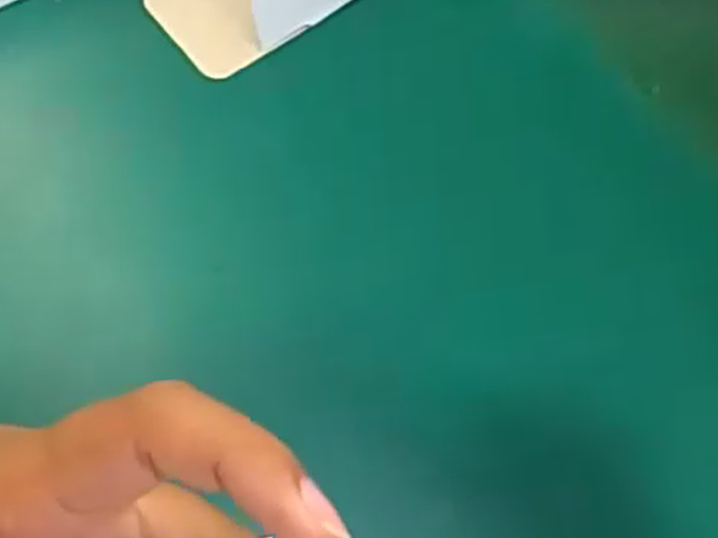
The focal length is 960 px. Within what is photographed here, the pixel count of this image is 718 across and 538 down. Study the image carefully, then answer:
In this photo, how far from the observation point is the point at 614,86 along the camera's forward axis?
0.47 meters

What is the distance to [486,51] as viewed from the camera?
0.46m

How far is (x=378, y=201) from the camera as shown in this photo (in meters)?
0.43

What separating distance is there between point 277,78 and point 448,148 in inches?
3.28

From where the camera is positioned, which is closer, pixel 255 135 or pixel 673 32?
pixel 255 135

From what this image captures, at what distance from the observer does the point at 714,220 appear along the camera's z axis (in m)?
0.46

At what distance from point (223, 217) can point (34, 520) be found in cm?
24.2

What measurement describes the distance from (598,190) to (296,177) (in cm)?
13.6

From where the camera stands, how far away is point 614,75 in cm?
47.2

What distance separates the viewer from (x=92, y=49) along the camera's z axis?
44.4cm

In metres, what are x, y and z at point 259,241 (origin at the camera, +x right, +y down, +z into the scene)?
(-0.045, -0.012, 0.426)

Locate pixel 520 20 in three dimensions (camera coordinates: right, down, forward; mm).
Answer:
(74, -116, 471)

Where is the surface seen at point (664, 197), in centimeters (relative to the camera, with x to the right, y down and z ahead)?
(13.6, -3.2, 45.9)

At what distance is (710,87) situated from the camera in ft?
1.59

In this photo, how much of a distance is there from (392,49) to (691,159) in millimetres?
148

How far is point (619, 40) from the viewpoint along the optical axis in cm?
48.0

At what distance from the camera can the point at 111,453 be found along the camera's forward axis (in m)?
0.19

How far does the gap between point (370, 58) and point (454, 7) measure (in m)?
0.05

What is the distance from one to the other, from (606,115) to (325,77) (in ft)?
0.42
